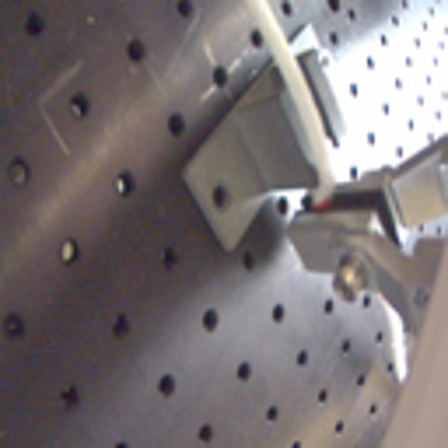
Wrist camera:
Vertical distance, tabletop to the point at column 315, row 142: 3.1 cm
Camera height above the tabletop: 11.2 cm
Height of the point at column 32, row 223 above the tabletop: 0.0 cm
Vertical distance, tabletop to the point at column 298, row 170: 2.3 cm
